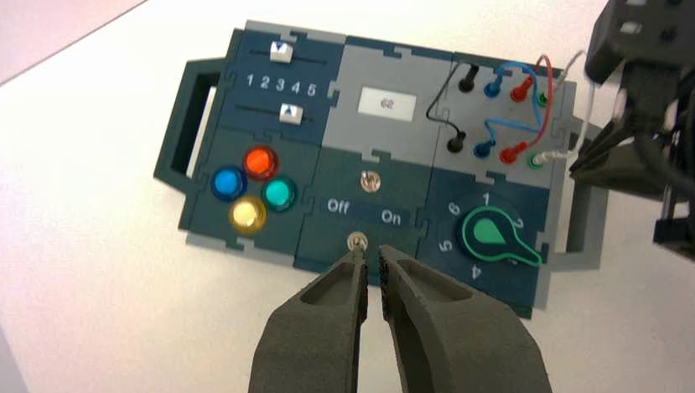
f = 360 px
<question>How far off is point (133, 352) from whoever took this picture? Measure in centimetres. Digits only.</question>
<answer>39.6</answer>
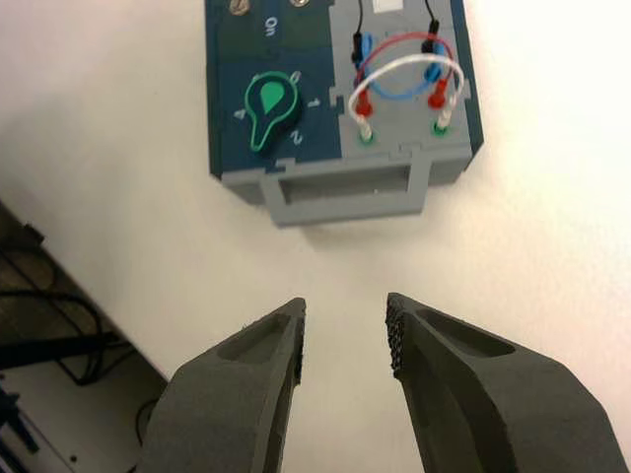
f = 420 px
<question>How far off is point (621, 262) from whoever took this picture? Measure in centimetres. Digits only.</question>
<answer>36.8</answer>
